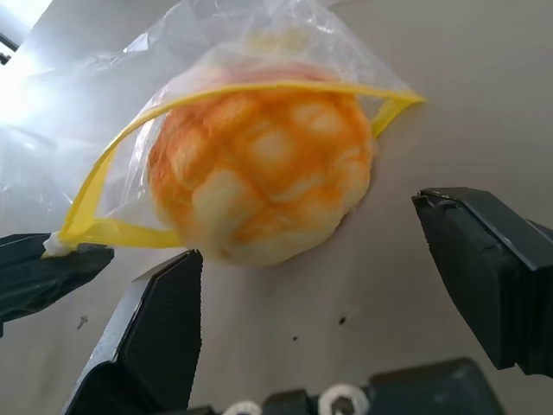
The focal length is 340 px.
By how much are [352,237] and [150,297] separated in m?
0.085

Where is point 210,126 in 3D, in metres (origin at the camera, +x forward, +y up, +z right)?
(0.103, 0.024, -0.019)

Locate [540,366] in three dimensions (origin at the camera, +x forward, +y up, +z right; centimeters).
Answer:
(6.3, -2.9, 5.0)

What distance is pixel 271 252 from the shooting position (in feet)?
0.400

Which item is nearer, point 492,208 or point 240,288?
point 492,208

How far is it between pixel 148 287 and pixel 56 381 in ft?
0.490

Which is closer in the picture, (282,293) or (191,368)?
(191,368)

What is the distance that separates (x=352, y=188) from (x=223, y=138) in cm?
5.0

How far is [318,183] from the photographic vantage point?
112 millimetres

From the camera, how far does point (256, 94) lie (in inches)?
4.03

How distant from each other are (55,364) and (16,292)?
3.15 inches

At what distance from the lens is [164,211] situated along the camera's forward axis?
0.119 metres

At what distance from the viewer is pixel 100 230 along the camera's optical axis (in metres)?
0.130

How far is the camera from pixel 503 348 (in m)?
0.064

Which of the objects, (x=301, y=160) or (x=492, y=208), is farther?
(x=301, y=160)

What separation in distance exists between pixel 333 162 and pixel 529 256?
0.064m

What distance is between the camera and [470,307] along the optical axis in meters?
0.072

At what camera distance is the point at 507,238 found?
6.4cm

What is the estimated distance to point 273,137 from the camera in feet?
0.336

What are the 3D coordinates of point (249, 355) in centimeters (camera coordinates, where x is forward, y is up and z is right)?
(12.9, -5.6, -0.9)

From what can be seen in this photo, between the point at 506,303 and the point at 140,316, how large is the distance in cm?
7.0
